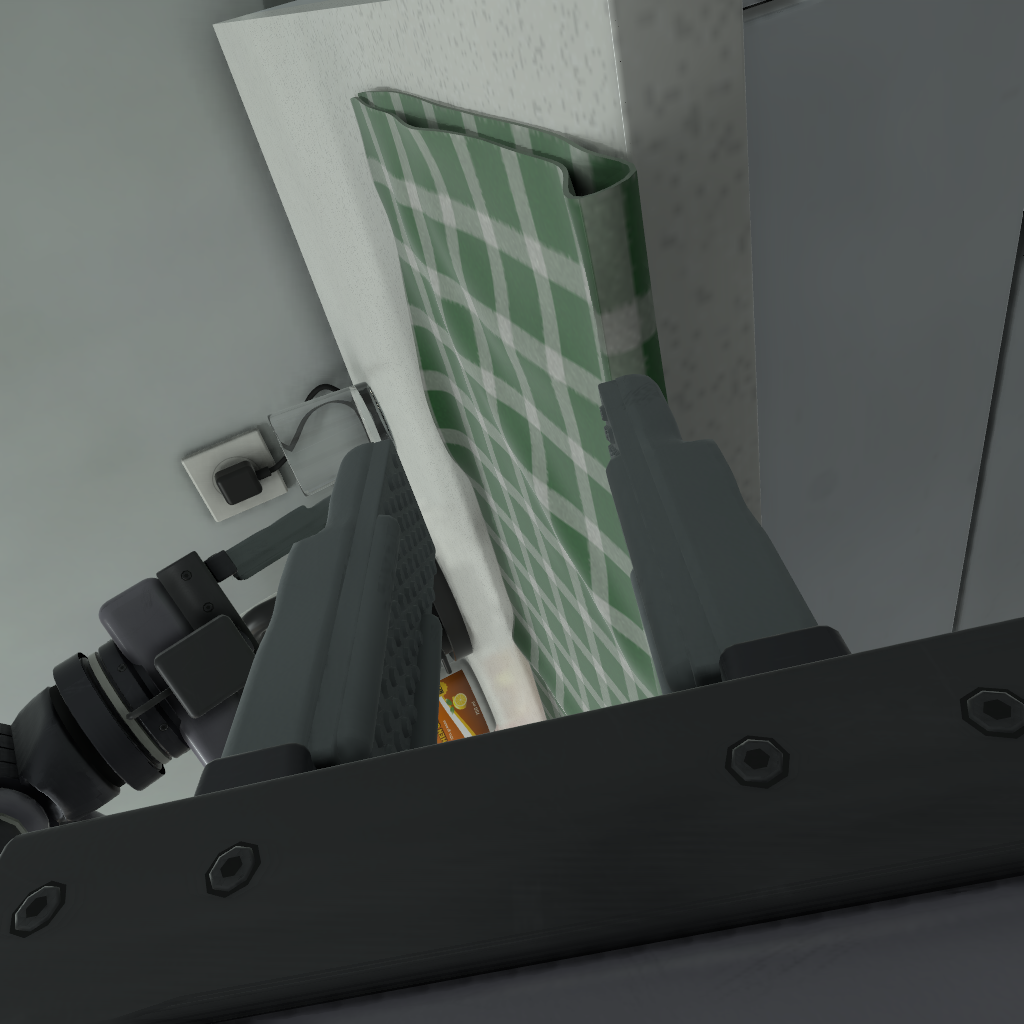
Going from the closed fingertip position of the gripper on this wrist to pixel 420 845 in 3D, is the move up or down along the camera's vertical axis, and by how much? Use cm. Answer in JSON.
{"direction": "down", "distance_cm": 3.4}

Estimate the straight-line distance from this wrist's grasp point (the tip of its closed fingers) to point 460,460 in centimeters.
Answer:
26.6

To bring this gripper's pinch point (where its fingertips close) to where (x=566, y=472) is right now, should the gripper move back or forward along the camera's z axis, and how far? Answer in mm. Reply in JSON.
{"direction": "forward", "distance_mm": 120}

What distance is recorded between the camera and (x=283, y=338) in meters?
0.789

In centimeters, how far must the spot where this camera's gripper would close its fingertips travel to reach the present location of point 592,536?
12.8

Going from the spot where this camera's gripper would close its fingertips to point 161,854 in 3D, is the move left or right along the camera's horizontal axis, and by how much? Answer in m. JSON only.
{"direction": "left", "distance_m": 0.030}

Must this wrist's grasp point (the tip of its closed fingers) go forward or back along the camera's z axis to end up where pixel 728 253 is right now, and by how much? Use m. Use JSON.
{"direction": "forward", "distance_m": 0.024}

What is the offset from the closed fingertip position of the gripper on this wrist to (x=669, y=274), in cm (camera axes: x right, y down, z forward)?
(3.5, -4.5, 2.0)

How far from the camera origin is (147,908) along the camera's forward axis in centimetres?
6.3

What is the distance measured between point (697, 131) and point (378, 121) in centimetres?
17.2

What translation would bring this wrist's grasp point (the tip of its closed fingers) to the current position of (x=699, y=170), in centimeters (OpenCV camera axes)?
(4.0, -6.4, 1.0)

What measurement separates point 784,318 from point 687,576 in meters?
0.181

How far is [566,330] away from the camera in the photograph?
0.713ft

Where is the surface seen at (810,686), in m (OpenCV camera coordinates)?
(0.024, 0.014, 0.063)

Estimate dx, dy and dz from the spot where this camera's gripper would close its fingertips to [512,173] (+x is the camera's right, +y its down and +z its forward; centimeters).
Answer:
(0.0, -8.0, 4.8)

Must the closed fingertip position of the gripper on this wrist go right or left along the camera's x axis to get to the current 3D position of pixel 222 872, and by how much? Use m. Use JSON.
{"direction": "left", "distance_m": 0.024}

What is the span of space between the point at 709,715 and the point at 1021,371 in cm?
32.3

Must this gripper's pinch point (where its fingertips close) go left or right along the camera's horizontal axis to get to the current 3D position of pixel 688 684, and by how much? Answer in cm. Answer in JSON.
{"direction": "right", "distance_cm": 1.9}

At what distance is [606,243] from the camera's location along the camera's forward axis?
0.495ft

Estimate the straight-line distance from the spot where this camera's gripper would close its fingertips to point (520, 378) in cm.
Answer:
12.6
